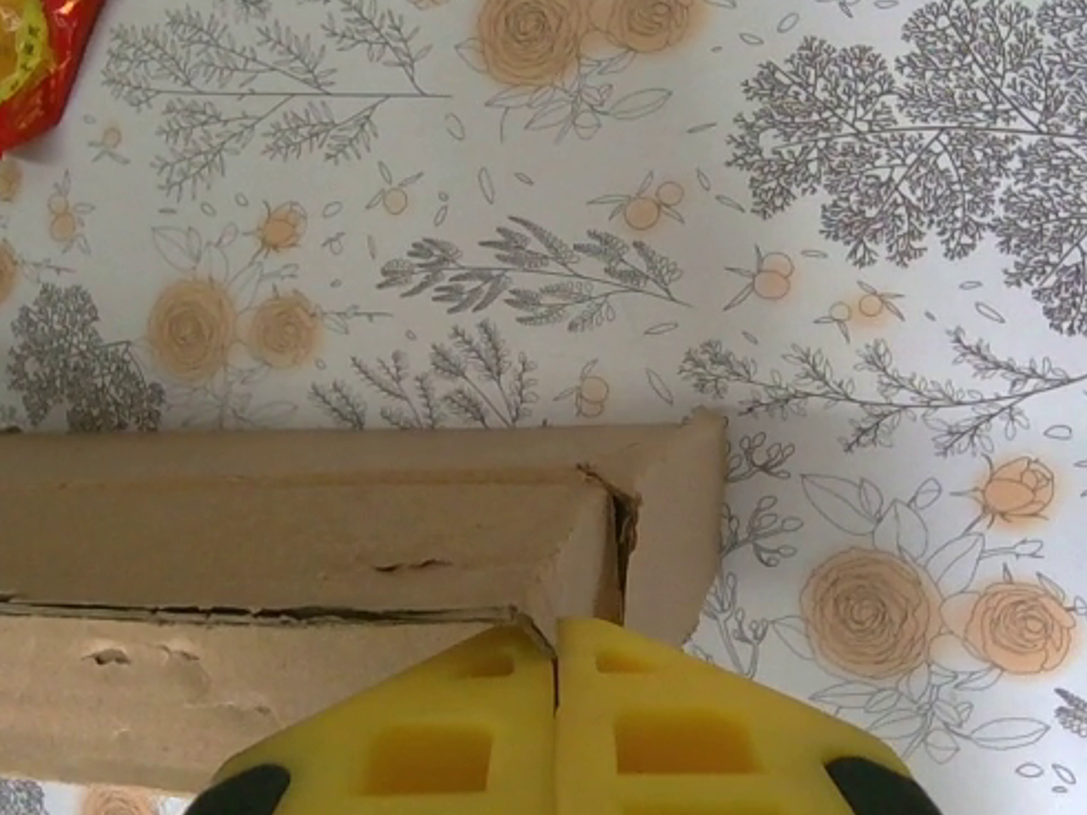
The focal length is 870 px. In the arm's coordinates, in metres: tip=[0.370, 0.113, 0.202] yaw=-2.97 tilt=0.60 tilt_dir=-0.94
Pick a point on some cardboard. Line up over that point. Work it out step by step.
Cardboard: pixel (87, 652)
Spot straight below the gripper: (705, 514)
Offset right in the picture ≈ -0.056 m
Offset up in the picture ≈ 0.001 m
Picture right, in the arm's axes = (cos(yaw), sin(yaw)) = (cos(-2.97), sin(-2.97)) = (-0.985, -0.171)
Picture up, in the arm's axes = (-sin(yaw), cos(yaw)) = (0.171, -0.985)
Move = offset right × picture right + offset up × picture up = -0.056 × (-0.985, -0.171) + 0.001 × (0.171, -0.985) = (0.055, 0.009) m
Goal = tip + move = (0.370, 0.113) + (0.055, 0.009) = (0.425, 0.122) m
Distance to move = √(0.055² + 0.009²) = 0.056 m
Lined up to begin with (within 0.02 m)? 0.056 ≥ 0.02, so no
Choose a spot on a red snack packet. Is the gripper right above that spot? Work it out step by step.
Red snack packet: pixel (3, 32)
Spot straight below the gripper: (705, 514)
Offset right in the picture ≈ -0.282 m
Offset up in the picture ≈ 0.189 m
Picture right, in the arm's axes = (cos(yaw), sin(yaw)) = (cos(-2.97), sin(-2.97)) = (-0.985, -0.171)
Picture up, in the arm's axes = (-sin(yaw), cos(yaw)) = (0.171, -0.985)
Move = offset right × picture right + offset up × picture up = -0.282 × (-0.985, -0.171) + 0.189 × (0.171, -0.985) = (0.310, -0.138) m
Goal = tip + move = (0.370, 0.113) + (0.310, -0.138) = (0.680, -0.025) m
Distance to move = √(0.310² + (-0.138)²) = 0.339 m
Lined up (within 0.02 m)? 0.339 ≥ 0.02, so no
